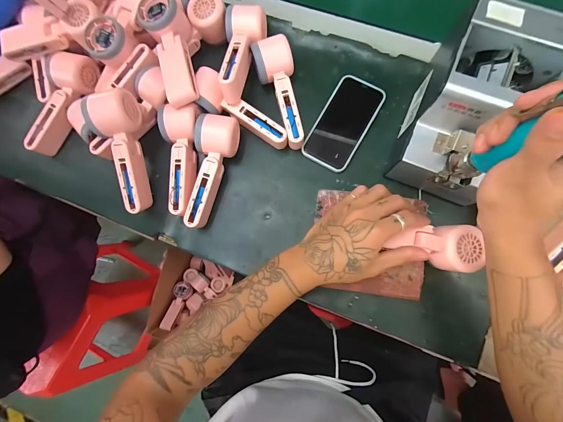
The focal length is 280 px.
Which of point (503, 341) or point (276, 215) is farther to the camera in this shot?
point (276, 215)

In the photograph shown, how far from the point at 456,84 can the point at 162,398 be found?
0.449m

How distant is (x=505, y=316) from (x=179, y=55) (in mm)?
497

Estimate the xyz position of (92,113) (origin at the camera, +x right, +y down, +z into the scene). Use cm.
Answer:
(-24.3, -12.6, 36.2)

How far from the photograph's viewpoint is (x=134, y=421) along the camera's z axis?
276 mm

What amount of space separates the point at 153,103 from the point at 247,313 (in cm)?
32.9

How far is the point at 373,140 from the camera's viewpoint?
0.425 meters

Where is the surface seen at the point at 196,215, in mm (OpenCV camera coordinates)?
(-121, 6, 398)

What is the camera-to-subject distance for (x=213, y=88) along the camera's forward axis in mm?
420

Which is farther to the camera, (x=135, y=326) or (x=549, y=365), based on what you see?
(x=135, y=326)

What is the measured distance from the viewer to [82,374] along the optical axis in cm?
74.0

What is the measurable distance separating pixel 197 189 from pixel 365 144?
0.258 metres

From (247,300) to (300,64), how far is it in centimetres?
36.4

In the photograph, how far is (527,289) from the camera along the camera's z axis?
25.7 centimetres

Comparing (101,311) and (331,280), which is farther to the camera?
(101,311)

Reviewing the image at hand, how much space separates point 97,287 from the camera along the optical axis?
731 millimetres

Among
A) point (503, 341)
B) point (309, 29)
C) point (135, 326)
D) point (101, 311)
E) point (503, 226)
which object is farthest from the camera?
point (135, 326)

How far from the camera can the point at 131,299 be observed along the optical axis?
33.08 inches

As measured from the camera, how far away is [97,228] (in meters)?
0.812

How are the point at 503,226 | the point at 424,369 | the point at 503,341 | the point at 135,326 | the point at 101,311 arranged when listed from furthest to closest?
the point at 135,326, the point at 101,311, the point at 424,369, the point at 503,341, the point at 503,226

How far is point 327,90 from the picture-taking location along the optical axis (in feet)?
1.489

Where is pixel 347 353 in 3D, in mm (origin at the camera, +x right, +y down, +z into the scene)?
(129, 279, 550)

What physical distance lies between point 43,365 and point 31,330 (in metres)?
0.190
